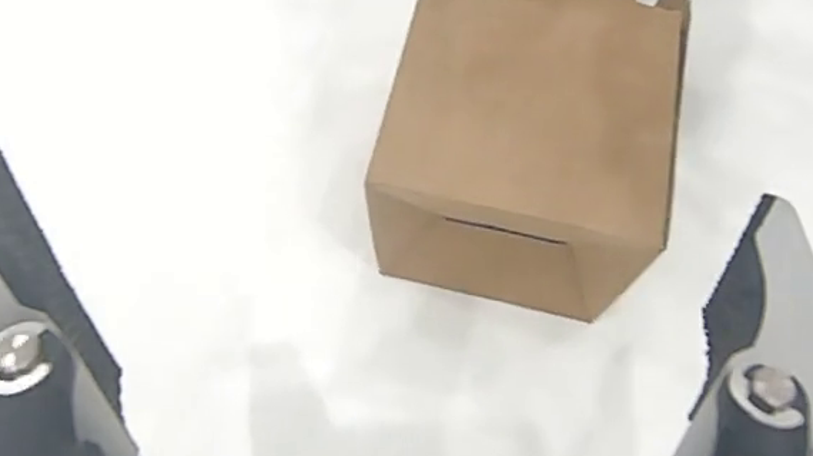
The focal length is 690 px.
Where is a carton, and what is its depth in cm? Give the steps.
Pixel: (537, 116)
Opposite edges: (394, 78), (676, 144)
Span in the image = √((676 − 394)² + (144 − 78)²) = 290 px
Actual span ≈ 8.1 cm
Distance from the camera = focal length × actual span ÷ span in the image = 690 × 8.1 ÷ 290 = 19.3 cm
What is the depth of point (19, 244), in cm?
9.1
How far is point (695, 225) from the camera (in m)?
0.265
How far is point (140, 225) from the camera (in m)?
0.264
